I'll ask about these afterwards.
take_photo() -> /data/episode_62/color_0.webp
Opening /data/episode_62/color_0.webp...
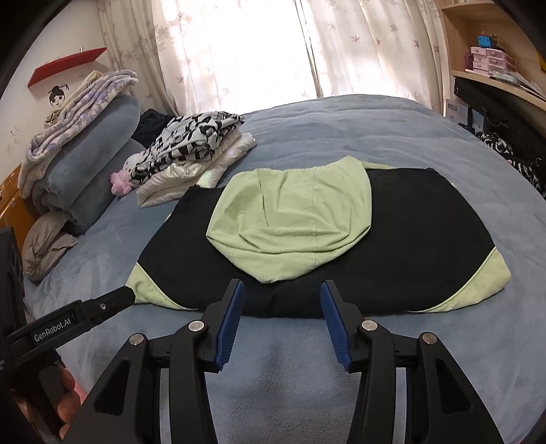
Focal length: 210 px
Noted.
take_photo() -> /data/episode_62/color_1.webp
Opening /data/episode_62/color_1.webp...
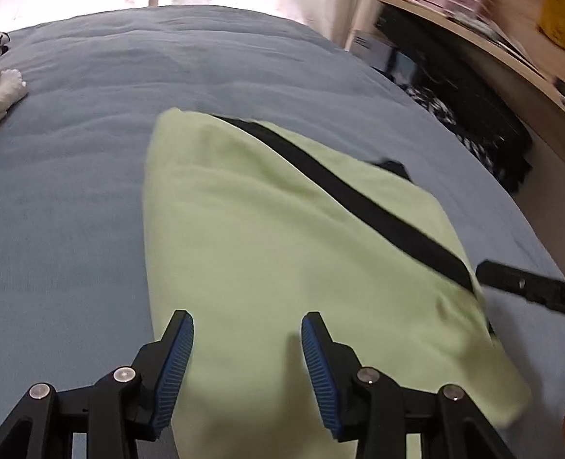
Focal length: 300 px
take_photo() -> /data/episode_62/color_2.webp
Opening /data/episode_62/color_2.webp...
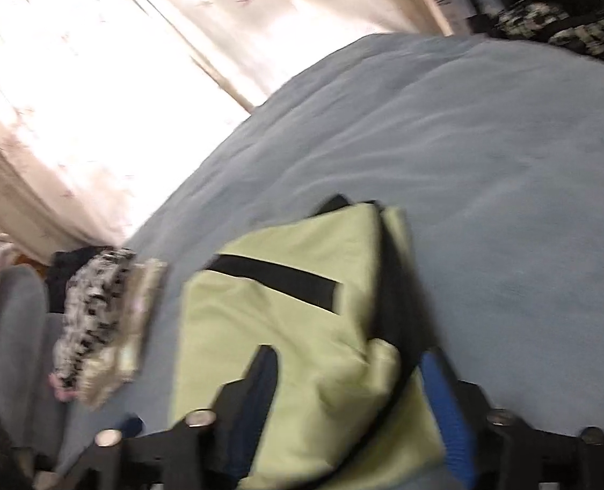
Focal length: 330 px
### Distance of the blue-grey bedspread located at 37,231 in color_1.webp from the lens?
20.1 cm.

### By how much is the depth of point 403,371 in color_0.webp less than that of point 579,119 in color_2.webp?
8.3 cm.

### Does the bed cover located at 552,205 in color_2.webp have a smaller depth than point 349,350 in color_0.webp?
No.

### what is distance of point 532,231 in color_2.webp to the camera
22.6 cm.

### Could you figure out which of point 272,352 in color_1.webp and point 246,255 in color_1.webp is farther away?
Point 246,255 in color_1.webp.

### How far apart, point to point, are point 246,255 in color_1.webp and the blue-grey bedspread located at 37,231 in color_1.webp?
19.5 cm.

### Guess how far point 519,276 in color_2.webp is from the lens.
21.2 cm.

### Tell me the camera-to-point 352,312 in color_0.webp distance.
8.4 cm.

